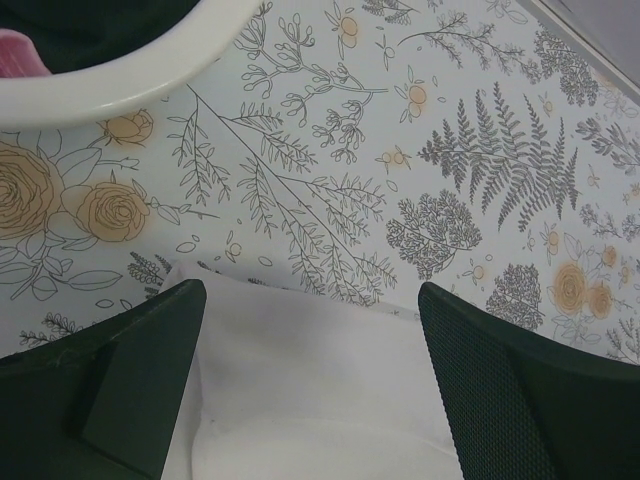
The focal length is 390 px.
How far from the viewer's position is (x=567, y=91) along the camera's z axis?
0.302 meters

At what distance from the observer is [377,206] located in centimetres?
22.8

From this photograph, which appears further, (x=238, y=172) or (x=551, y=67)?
(x=551, y=67)

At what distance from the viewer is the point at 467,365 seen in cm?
10.3

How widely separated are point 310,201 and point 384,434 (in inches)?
5.57

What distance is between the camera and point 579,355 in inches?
3.17

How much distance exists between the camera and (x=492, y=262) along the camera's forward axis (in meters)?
0.265

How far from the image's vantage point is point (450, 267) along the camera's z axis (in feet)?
0.820

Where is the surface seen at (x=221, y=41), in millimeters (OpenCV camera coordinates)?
(-24, -54, 104)

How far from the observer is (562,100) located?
299 mm

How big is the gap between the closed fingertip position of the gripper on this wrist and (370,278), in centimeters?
8.4

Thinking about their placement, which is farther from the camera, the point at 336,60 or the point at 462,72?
the point at 462,72

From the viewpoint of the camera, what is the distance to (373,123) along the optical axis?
22.8 cm

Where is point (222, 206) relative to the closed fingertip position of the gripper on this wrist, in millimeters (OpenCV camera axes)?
(-42, -36, 42)

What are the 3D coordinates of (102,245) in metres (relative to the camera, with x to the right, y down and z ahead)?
(-0.091, 0.001, 0.169)

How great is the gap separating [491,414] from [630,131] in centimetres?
36.9

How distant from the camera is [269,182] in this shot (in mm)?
201

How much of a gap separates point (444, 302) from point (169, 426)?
92 mm

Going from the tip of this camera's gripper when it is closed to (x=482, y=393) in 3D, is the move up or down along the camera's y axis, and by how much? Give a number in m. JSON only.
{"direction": "down", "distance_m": 0.018}

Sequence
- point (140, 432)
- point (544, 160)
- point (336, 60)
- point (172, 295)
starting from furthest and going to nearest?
point (544, 160)
point (336, 60)
point (172, 295)
point (140, 432)

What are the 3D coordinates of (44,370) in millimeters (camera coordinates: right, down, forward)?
(-45, 21, 65)

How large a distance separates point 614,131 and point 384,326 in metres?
0.275

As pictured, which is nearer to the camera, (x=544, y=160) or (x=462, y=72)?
(x=462, y=72)

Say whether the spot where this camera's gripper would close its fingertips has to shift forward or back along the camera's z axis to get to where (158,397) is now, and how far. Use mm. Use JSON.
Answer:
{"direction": "back", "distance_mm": 41}

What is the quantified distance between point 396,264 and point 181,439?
14.6 centimetres

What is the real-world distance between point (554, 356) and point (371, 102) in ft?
0.601

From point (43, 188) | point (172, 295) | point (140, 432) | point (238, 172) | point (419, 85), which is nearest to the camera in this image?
point (140, 432)
